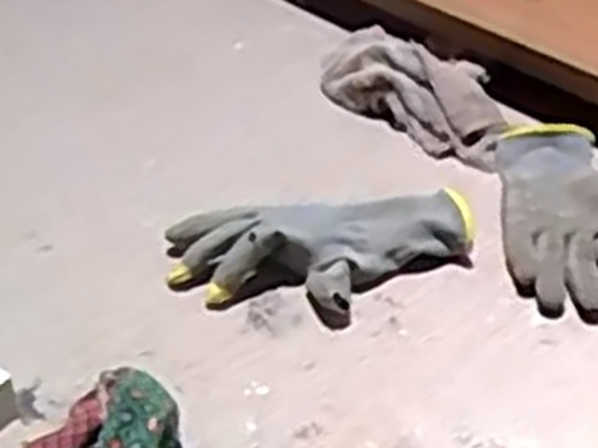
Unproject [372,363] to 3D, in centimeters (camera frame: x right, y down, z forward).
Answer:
(4.5, 8.4, 67.0)

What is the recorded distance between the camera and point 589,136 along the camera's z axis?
835mm

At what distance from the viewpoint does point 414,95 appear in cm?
86.8

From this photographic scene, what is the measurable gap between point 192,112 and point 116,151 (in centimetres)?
10.2

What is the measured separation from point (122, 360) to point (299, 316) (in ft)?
0.380

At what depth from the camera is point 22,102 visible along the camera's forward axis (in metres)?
0.931

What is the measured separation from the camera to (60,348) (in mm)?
686

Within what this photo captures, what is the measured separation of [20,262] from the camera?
76.0 cm

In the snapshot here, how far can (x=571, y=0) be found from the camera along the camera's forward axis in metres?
0.989

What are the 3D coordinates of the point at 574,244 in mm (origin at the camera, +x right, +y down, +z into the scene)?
(180, 14, 728)

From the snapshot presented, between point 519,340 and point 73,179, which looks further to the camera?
point 73,179

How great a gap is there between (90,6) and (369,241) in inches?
17.84

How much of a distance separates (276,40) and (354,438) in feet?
1.576

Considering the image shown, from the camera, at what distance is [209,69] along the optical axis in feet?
3.239

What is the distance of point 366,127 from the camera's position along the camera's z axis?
87.4 centimetres

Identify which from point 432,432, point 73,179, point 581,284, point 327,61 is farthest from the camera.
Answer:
point 327,61

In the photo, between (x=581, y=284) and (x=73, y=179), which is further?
(x=73, y=179)

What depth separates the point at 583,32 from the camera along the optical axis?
0.979 m

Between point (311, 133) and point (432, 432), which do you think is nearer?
point (432, 432)

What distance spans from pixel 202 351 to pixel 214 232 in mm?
93

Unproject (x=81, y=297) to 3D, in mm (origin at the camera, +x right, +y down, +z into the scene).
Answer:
(-142, 48, 728)

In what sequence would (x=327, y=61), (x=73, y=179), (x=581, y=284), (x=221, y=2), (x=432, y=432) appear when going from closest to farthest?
(x=432, y=432) → (x=581, y=284) → (x=73, y=179) → (x=327, y=61) → (x=221, y=2)

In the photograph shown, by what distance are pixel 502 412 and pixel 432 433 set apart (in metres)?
0.044
